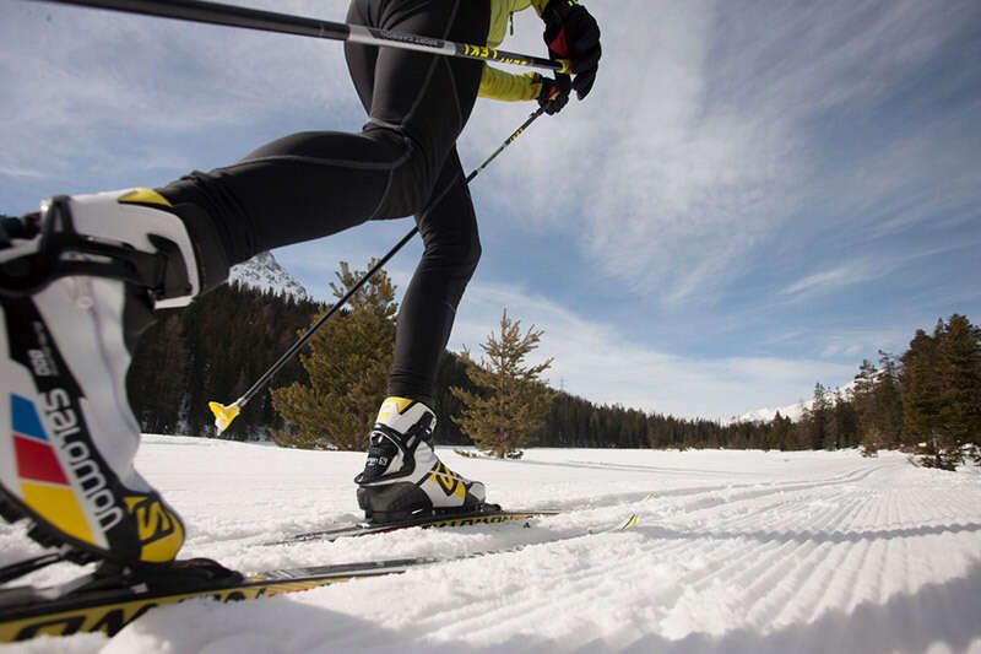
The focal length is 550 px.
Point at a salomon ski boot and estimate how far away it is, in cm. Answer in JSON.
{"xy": [411, 469], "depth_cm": 107.8}
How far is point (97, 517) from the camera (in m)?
0.522
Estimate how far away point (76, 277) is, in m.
0.523
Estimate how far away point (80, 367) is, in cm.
53.0
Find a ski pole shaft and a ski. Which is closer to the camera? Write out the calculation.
Ski pole shaft: pixel (368, 275), depth ~ 130.5 cm
Ski: pixel (412, 524), depth ~ 103.4 cm
Depths: 103.4 < 130.5
Closer: ski
